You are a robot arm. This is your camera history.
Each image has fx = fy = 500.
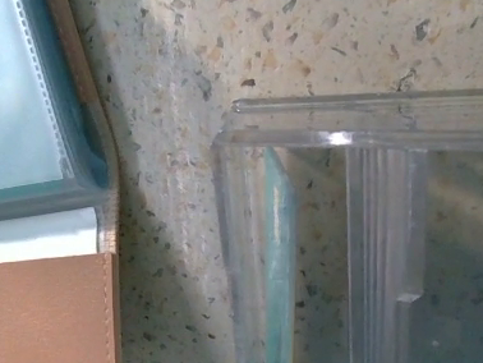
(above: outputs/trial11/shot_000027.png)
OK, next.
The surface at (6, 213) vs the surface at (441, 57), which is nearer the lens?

the surface at (441, 57)

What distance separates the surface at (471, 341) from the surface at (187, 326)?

8.2cm

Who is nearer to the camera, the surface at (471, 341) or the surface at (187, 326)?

the surface at (471, 341)

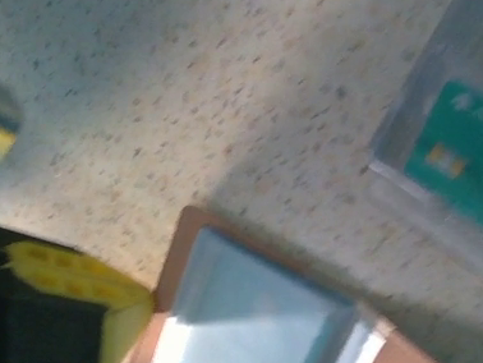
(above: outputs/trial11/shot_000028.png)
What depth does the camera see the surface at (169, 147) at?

22.3cm

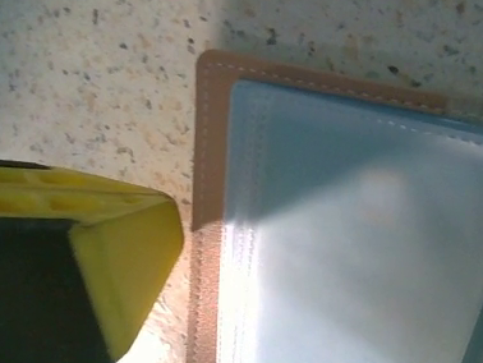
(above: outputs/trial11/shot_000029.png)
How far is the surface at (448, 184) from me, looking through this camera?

8.4cm

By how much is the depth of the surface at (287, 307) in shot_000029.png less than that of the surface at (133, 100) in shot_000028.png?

11.5cm

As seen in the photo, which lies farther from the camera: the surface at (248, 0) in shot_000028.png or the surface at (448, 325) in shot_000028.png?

the surface at (248, 0) in shot_000028.png

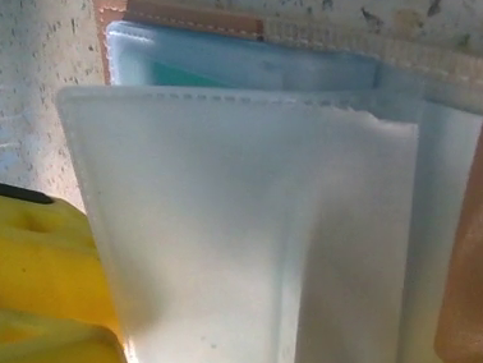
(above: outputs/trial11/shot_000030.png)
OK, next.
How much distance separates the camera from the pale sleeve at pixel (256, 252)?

8.1cm

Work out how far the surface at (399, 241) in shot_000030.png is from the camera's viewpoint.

7.2cm

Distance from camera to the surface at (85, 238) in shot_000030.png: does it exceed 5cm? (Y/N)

Y

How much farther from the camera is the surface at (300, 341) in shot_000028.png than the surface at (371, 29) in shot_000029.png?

7.8cm

